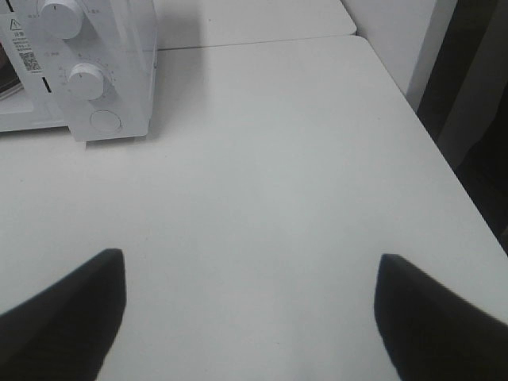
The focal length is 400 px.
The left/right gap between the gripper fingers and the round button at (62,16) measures 17.4 centimeters left.
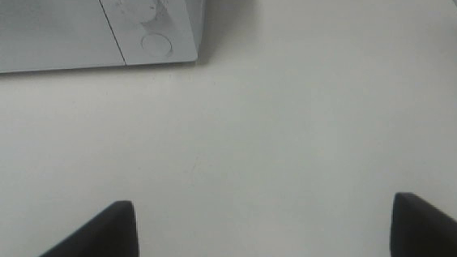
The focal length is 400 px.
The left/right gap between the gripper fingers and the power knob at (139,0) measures 11.9 centimeters left.
